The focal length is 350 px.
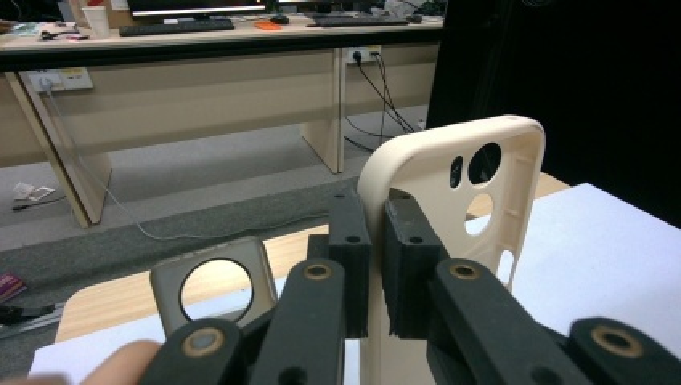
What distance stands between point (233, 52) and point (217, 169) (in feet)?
3.500

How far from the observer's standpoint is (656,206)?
96.1 centimetres

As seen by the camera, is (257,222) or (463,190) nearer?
(463,190)

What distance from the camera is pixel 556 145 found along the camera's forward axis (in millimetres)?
1218

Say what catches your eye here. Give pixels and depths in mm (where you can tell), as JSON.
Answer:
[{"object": "cream phone case", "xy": [448, 175]}, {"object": "grey phone case", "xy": [211, 284], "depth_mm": 435}]

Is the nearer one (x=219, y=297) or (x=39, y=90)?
(x=219, y=297)

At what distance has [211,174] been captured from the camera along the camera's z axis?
194.8cm

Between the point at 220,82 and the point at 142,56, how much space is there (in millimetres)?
538

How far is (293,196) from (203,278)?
1320 mm

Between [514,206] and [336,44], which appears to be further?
[336,44]

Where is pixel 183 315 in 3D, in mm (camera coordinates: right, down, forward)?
(-105, 84, 236)

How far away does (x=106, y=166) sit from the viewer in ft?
6.188

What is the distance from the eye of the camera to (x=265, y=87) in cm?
156.0

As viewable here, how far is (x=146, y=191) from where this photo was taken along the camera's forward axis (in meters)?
1.797

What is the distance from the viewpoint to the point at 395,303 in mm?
81

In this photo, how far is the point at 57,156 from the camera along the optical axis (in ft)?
4.466

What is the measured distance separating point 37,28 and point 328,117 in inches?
50.71

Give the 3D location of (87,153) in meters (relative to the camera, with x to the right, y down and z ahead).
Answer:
(-1.038, -0.161, 1.427)
